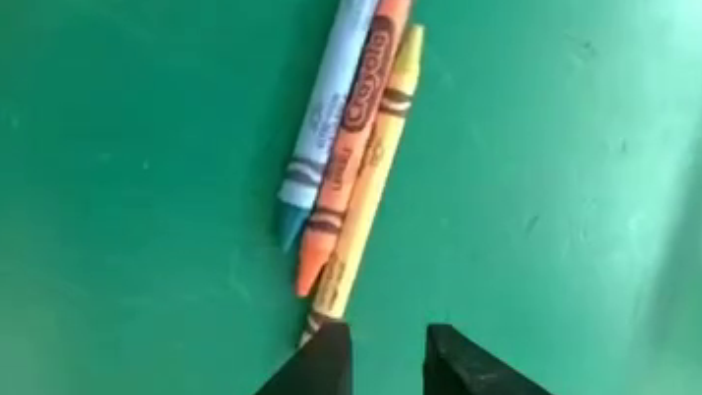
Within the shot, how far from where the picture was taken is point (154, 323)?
0.154 meters

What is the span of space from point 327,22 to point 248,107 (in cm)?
2.8

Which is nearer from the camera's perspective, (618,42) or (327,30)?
(327,30)

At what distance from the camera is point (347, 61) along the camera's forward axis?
0.511 feet

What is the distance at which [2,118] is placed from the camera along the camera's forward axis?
133mm

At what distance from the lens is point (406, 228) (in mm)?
179

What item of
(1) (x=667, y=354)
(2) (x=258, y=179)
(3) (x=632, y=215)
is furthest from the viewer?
(1) (x=667, y=354)

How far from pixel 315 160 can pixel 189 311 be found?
0.160 feet

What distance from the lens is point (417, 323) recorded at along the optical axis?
18.7cm

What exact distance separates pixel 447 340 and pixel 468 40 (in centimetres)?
10.4

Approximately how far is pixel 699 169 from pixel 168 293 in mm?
184

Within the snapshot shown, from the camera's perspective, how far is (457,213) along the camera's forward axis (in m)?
0.186

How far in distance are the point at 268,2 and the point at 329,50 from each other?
0.018m

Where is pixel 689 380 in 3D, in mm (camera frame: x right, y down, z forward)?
(132, 71, 246)

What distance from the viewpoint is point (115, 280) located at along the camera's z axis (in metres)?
0.148

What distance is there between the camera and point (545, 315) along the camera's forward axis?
207 mm

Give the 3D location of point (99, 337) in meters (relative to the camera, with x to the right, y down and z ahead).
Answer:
(-0.060, 0.033, 0.149)

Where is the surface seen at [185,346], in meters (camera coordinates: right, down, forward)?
(-0.042, 0.038, 0.158)

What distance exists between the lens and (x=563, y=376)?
216 millimetres

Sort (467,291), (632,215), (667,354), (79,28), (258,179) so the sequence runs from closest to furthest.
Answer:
(79,28)
(258,179)
(467,291)
(632,215)
(667,354)

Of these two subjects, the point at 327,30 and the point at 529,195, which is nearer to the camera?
the point at 327,30

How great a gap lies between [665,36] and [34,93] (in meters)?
0.183

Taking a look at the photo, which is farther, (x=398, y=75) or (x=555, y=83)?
(x=555, y=83)
